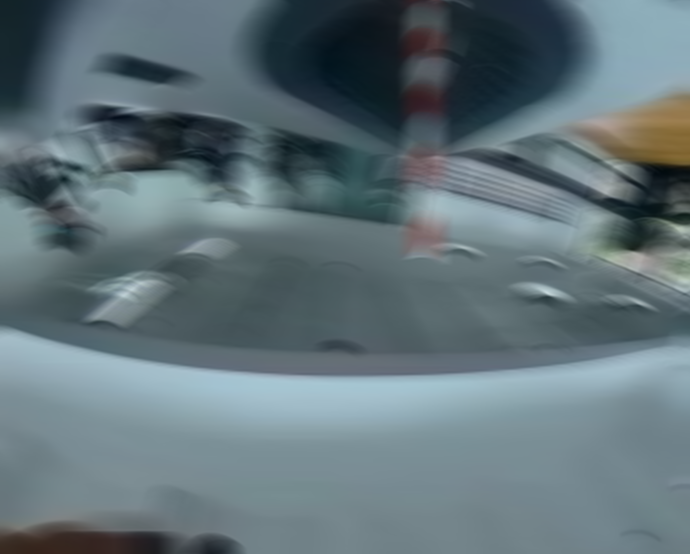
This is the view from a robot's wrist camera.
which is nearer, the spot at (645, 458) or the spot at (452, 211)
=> I'd say the spot at (645, 458).
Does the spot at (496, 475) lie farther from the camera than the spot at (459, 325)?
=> nope
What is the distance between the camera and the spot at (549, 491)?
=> Somewhere near 5.5 ft.
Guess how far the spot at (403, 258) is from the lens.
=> About 23.1 ft from the camera.
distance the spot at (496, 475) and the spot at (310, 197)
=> Estimated: 22.2 ft.
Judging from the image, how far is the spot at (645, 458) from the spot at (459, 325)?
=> That's roughly 13.0 ft.
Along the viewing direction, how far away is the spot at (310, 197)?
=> Maybe 22.6 ft.
